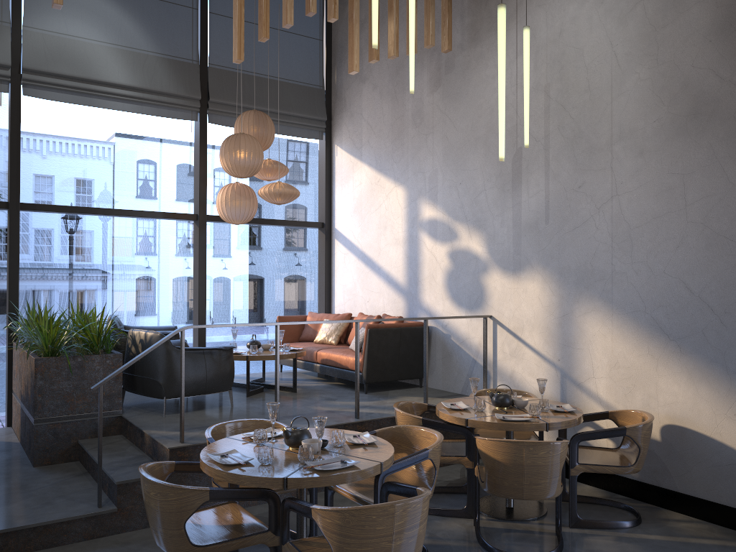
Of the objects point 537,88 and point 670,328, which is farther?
point 537,88

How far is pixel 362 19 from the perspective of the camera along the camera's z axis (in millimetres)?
8404

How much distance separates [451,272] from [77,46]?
4907mm

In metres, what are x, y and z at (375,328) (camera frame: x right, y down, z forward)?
(0.08, 0.56, 6.70)

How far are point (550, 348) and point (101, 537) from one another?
12.8 ft

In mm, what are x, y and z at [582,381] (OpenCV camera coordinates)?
(1848, 907, 5490)

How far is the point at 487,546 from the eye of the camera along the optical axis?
4.06 m

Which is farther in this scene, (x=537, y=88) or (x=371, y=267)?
(x=371, y=267)

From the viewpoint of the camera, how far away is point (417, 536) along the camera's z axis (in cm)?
285

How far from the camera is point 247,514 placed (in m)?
3.49

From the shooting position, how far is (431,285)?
7.18m

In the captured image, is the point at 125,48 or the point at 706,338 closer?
the point at 706,338

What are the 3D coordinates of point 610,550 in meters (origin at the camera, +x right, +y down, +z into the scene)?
(1.55, 1.76, 4.07)

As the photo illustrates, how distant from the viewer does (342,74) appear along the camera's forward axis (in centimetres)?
881

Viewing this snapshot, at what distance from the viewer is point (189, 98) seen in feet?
25.9

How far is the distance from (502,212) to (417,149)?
5.18 feet

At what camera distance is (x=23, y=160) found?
22.0 metres

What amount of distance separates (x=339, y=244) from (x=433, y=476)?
523 centimetres

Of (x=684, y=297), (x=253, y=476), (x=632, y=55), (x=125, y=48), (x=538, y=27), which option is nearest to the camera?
(x=253, y=476)

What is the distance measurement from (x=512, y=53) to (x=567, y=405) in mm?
3416

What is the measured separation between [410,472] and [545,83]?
3753 millimetres

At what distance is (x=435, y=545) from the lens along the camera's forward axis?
4.14 metres

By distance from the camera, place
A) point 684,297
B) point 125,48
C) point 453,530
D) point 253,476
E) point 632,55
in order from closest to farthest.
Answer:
point 253,476 < point 453,530 < point 684,297 < point 632,55 < point 125,48
